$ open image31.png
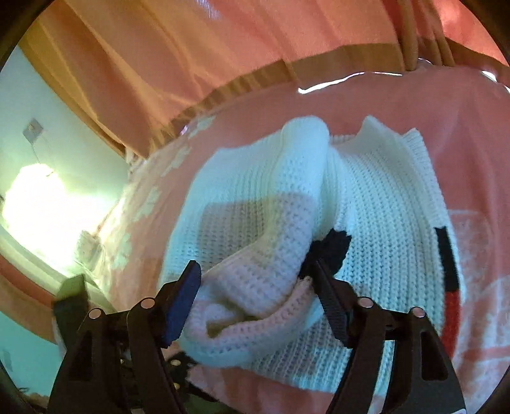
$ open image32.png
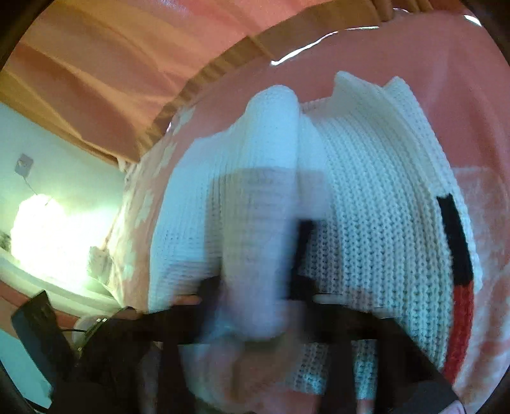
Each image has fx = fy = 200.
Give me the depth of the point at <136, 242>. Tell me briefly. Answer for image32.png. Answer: 409 mm.
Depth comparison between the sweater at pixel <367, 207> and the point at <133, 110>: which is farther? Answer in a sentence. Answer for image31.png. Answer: The point at <133, 110> is further.
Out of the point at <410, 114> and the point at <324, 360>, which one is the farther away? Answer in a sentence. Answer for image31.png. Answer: I'd go with the point at <410, 114>.
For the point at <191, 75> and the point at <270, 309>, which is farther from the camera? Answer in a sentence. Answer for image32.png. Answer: The point at <191, 75> lies farther out.
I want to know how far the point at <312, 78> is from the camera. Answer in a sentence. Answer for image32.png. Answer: I'd estimate 231 mm.
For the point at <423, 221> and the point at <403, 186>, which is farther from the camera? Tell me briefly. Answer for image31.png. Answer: The point at <403, 186>, by depth.
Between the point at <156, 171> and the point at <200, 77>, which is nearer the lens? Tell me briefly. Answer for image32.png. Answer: the point at <200, 77>
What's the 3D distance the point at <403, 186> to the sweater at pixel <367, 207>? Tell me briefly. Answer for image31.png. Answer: roughly 41 mm
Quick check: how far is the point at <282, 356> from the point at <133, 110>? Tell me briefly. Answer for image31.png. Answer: Around 720 mm.
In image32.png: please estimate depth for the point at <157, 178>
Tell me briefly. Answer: 471 mm.
